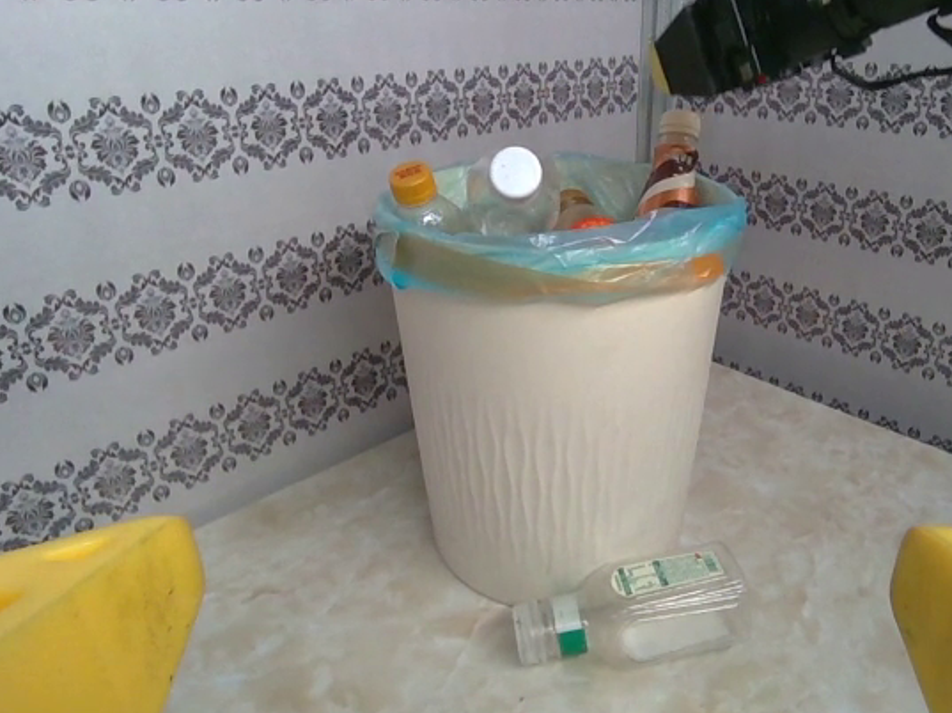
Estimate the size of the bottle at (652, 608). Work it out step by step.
Real span ≈ 15.9 cm
Edge pixels: (517, 636), (744, 590)
Span in pixels = √((744 - 517)² + (636 - 590)²) = 232 px
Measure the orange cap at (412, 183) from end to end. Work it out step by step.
Real span ≈ 2.9 cm
Edge pixels: (390, 189), (433, 178)
Span in pixels = √((433 - 390)² + (189 - 178)²) = 44 px
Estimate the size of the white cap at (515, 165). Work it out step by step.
Real span ≈ 3.2 cm
Edge pixels: (515, 146), (515, 199)
Span in pixels = 199 - 146 = 53 px
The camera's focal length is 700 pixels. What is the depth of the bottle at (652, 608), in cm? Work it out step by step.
Depth = focal length × real span / span in pixels = 700 × 15.9 / 232 = 48.0 cm
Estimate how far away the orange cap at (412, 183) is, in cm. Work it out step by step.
Depth = focal length × real span / span in pixels = 700 × 2.9 / 44 = 46.1 cm
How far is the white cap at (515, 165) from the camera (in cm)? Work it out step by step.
Depth = focal length × real span / span in pixels = 700 × 3.2 / 53 = 42.3 cm
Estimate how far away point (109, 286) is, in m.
0.534
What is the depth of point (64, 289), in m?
0.513
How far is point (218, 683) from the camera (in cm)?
47.7
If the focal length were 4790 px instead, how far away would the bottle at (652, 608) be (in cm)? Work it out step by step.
Depth = focal length × real span / span in pixels = 4790 × 15.9 / 232 = 328.3 cm
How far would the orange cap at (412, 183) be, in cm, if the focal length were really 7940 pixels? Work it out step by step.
Depth = focal length × real span / span in pixels = 7940 × 2.9 / 44 = 523.3 cm
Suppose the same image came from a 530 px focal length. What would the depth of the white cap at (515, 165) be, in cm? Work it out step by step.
Depth = focal length × real span / span in pixels = 530 × 3.2 / 53 = 32.0 cm
